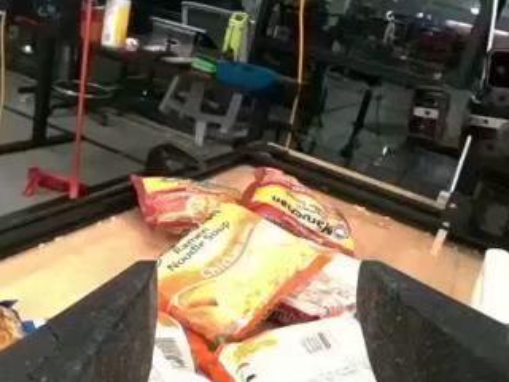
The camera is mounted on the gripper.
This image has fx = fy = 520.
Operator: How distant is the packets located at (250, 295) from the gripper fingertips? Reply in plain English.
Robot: Distance from the claw tips to the packets located at (250, 295) is estimated at 11.3 in.
